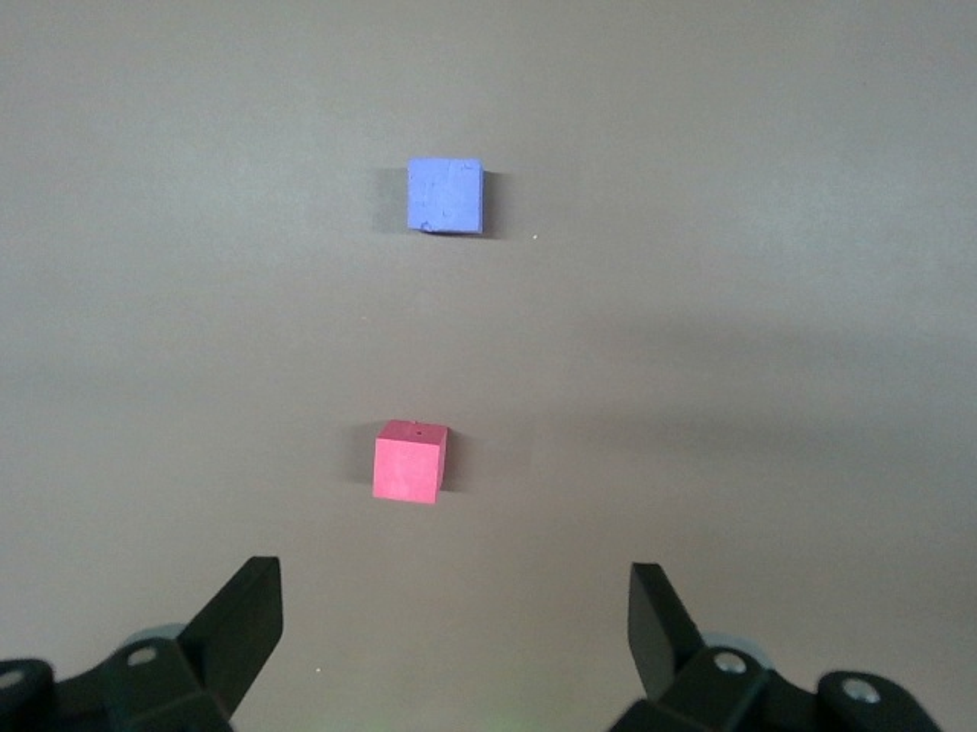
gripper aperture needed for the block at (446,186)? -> 2.5 inches.
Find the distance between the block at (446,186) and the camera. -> 19.7 inches.
